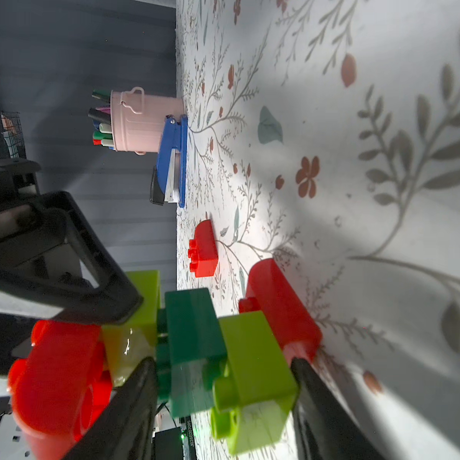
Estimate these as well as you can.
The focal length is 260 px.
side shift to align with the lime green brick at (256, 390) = 0.8 cm right
